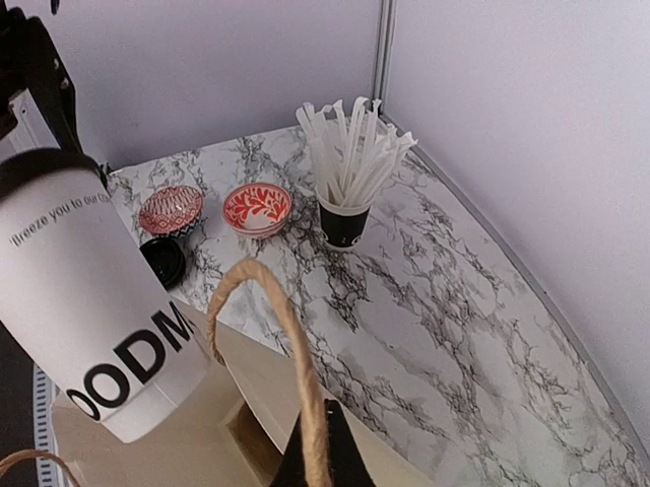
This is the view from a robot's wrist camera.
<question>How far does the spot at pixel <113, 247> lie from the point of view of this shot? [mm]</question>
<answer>123</answer>
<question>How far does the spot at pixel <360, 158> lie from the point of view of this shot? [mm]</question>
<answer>509</answer>
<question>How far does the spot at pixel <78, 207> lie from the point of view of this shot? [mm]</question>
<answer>114</answer>
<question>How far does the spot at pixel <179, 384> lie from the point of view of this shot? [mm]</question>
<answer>122</answer>
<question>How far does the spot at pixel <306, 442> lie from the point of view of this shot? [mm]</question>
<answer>71</answer>
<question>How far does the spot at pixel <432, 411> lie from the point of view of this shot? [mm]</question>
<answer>401</answer>
